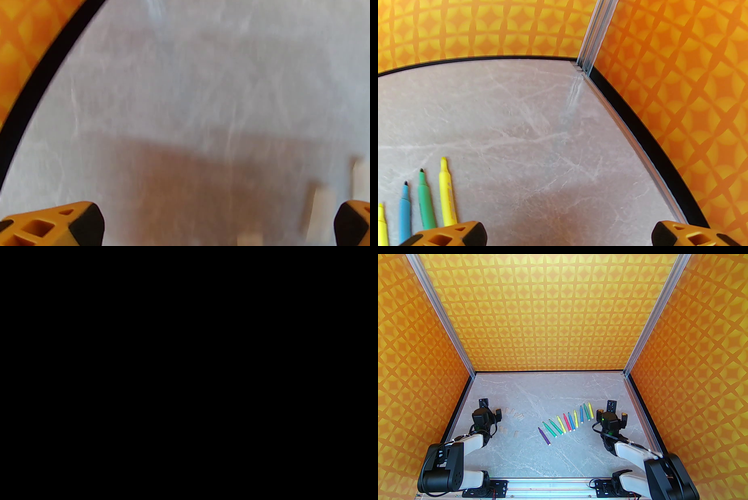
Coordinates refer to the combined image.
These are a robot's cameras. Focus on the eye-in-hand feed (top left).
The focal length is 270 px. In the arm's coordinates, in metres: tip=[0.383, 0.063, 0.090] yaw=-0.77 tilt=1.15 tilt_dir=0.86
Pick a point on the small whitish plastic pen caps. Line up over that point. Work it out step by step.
Small whitish plastic pen caps: pixel (320, 215)
Going straight down, the gripper lands at: (213, 232)
Error right in the image ≈ 0.071 m
Error up in the image ≈ 0.003 m
Image right, in the arm's axes = (cos(yaw), sin(yaw)) = (cos(-0.77), sin(-0.77)) = (0.718, -0.696)
Image up, in the arm's axes = (-sin(yaw), cos(yaw)) = (0.696, 0.718)
Move = error right × image right + error up × image up = 0.071 × (0.718, -0.696) + 0.003 × (0.696, 0.718) = (0.053, -0.047) m
New position = tip + move = (0.383, 0.063) + (0.053, -0.047) = (0.436, 0.016) m
Length of the move = √(0.053² + (-0.047)²) = 0.071 m
Lined up before the move (within 0.02 m)? 0.071 ≥ 0.02, so no
